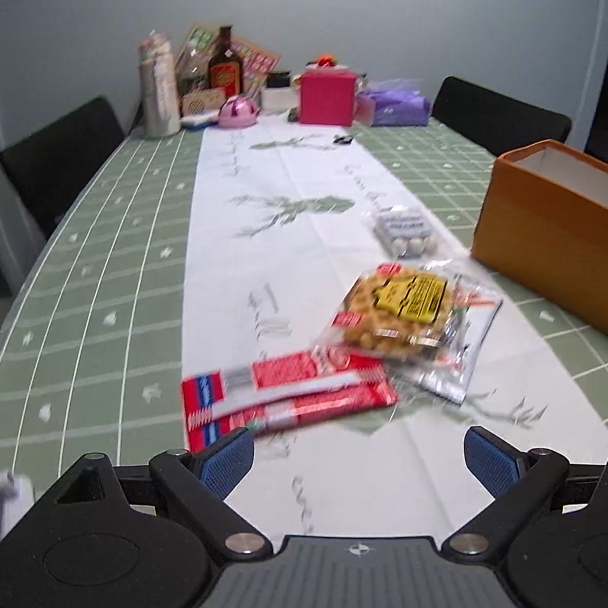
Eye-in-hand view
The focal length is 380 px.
**Does the yellow nut bag at [403, 307] measure more than 50 millimetres in width? Reply YES or NO.**
YES

**As seen in the frame, should the red packet be carried up or down to reach the yellow nut bag at [403, 307]?**
up

**To put the red packet where the yellow nut bag at [403, 307] is, should it go right or left in the photo?**
right

